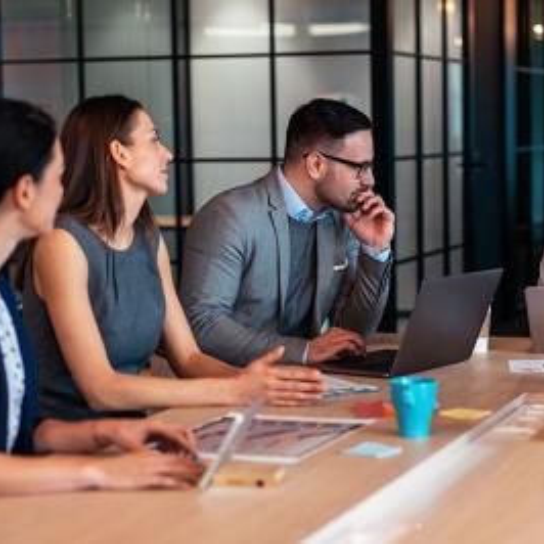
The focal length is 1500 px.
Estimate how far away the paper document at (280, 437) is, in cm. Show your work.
Edge pixels: (195, 427), (348, 434)
True size ≈ 25.2 cm
Apparent size = √((348 − 195)² + (434 − 427)²) = 153 px
Depth = focal length × true size ÷ apparent size = 1500 × 25.2 ÷ 153 = 247.1 cm
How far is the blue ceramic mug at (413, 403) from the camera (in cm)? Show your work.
Edge pixels: (413, 374), (413, 440)
True size ≈ 10.8 cm
Apparent size = 440 − 374 = 66 px
Depth = focal length × true size ÷ apparent size = 1500 × 10.8 ÷ 66 = 245.5 cm
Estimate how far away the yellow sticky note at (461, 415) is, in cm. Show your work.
Edge pixels: (437, 413), (488, 415)
True size ≈ 9.0 cm
Apparent size = √((488 − 437)² + (415 − 413)²) = 51 px
Depth = focal length × true size ÷ apparent size = 1500 × 9.0 ÷ 51 = 264.7 cm
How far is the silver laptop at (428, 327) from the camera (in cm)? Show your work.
Edge pixels: (320, 367), (502, 270)
True size ≈ 44.0 cm
Apparent size = √((502 − 320)² + (367 − 270)²) = 206 px
Depth = focal length × true size ÷ apparent size = 1500 × 44.0 ÷ 206 = 320.4 cm
